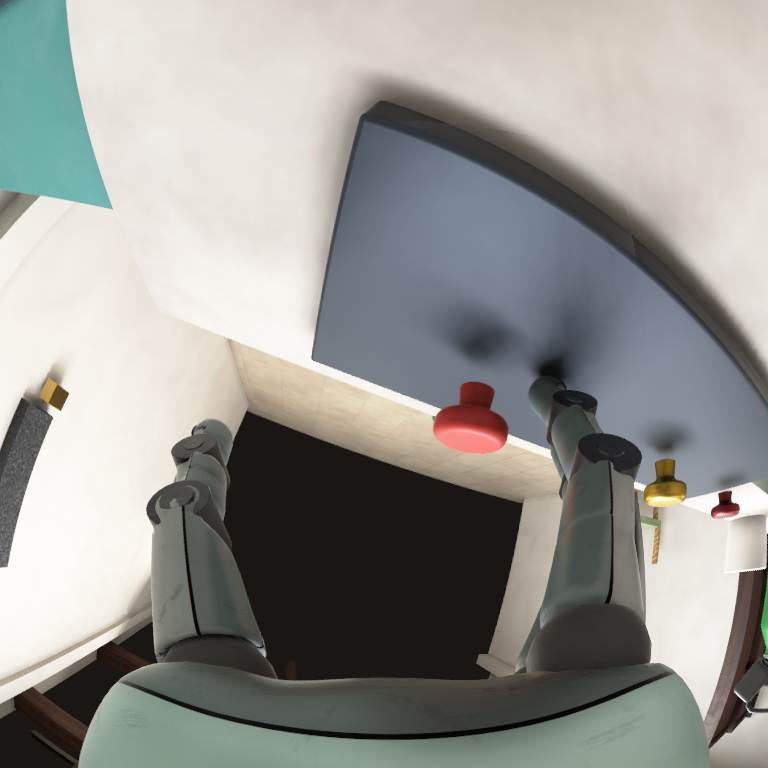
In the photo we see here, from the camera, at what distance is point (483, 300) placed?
0.102 meters

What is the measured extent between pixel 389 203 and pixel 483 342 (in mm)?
63

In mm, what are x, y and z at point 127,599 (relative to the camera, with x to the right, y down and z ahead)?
(-1730, 1453, 1454)

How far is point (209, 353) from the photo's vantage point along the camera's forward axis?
6.720ft

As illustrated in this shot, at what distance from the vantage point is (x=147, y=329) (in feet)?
4.027

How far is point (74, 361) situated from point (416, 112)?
130.3cm

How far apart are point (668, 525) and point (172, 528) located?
3348mm

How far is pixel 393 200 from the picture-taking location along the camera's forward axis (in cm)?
7.9

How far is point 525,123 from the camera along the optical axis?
2.38 inches

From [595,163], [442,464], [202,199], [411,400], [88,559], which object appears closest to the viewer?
[595,163]

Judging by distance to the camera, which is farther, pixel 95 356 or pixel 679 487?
pixel 95 356

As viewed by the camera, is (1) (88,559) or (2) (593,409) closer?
(2) (593,409)

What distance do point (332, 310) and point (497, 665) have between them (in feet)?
14.341

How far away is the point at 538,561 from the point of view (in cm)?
324.6

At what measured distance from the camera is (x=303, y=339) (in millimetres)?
186

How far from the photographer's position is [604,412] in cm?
13.6

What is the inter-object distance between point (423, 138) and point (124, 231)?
16.9 cm

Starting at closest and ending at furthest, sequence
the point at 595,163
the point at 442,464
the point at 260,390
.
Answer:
the point at 595,163 → the point at 260,390 → the point at 442,464

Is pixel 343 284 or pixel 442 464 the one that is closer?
pixel 343 284

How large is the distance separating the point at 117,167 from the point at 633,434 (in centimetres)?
28.6

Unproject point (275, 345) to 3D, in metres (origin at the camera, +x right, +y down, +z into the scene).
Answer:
(-0.068, -0.024, 0.202)

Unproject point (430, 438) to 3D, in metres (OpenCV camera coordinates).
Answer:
(0.410, 0.481, 2.914)

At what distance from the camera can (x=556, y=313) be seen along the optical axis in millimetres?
96
